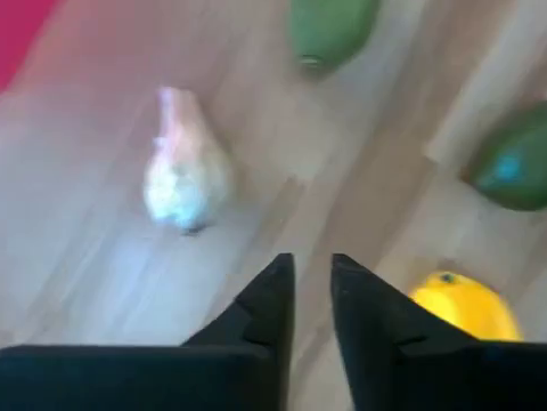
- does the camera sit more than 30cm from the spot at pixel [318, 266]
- no
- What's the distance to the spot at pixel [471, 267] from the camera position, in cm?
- Close to 21cm.
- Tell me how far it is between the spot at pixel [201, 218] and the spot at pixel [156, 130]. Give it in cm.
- About 5cm, straight-line.
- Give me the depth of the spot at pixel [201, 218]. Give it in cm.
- The depth is 16cm.
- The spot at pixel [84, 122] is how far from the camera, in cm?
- Looks like 18cm.
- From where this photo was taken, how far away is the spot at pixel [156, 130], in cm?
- Estimated at 18cm.
